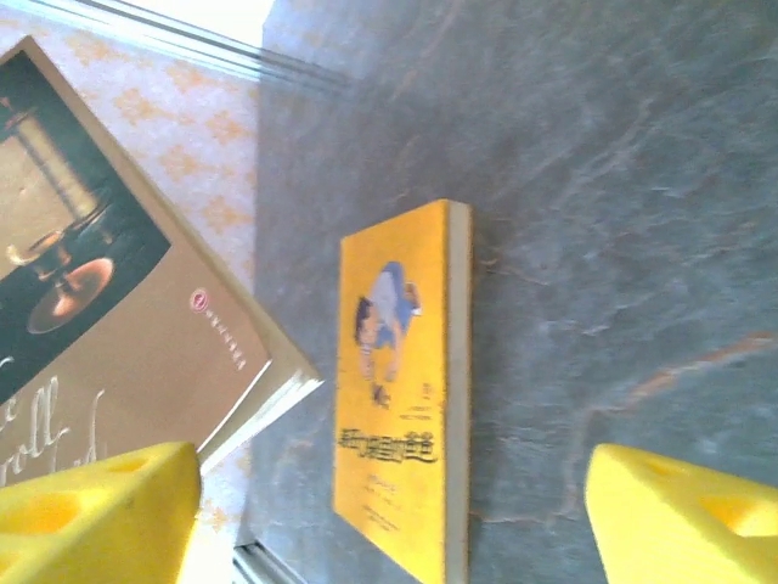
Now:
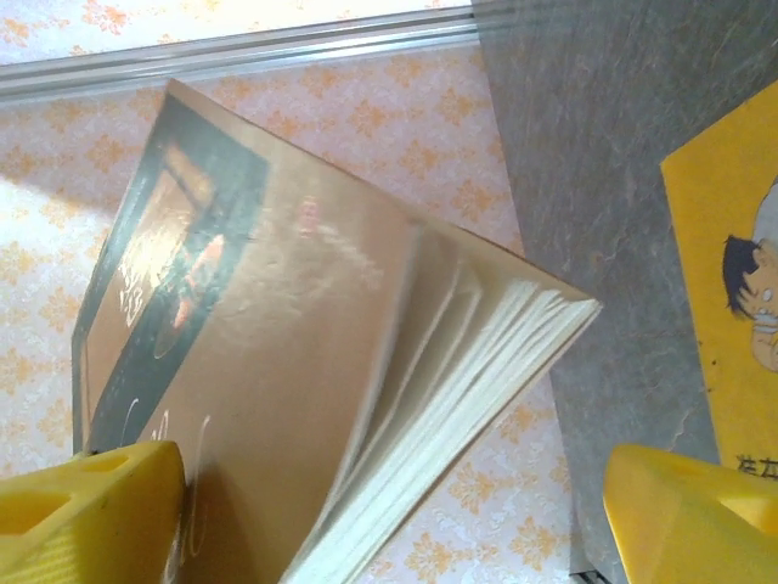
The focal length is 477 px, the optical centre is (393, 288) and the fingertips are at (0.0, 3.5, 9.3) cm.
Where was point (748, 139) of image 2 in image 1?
[376, 244]
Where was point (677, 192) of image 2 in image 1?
[345, 261]
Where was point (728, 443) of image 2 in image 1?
[340, 420]
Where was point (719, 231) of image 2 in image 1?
[357, 291]
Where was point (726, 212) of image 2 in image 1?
[362, 281]
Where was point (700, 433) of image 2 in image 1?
[331, 416]
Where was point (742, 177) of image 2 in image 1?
[371, 263]
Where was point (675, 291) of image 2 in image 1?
[335, 324]
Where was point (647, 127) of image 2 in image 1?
[344, 213]
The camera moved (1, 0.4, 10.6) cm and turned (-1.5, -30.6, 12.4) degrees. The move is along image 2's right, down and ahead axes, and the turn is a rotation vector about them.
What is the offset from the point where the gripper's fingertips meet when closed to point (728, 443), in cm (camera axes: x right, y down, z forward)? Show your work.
Match in image 1: (340, 420)
Lens distortion: too large to triangulate
Depth by eye ~ 22.1 cm
Right of the camera ~ 15.7 cm
Down from the camera ~ 7.3 cm
Offset = (right, down, depth) - fingertips = (15.7, 7.3, 22.1) - (0.0, 3.5, 9.3) = (15.7, 3.8, 12.8) cm
Between the fingers? no
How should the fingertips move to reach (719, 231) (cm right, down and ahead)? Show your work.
Match in image 1: (357, 291)
Lens distortion: small
With the camera's turn undone = (357, 291) rotated by (1.5, 30.6, -12.4) degrees = (627, 256)
Parallax in x = 627 - 719 = -92 px
Pixels from centre = 627 - 393 = 234 px
Depth = (focal length * move right - pixels from centre * move ahead) / parallax = (477 * 1 - 234 * 10.6) / (-92) = (477 - 2480.4) / (-92) = -2003.4 / (-92) = 21.8 cm
Right of the camera ~ 15.1 cm
Down from the camera ~ -2.6 cm
Offset = (right, down, depth) - fingertips = (15.1, -2.6, 21.8) - (0.0, 3.5, 9.3) = (15.1, -6.1, 12.5) cm
Between the fingers? no
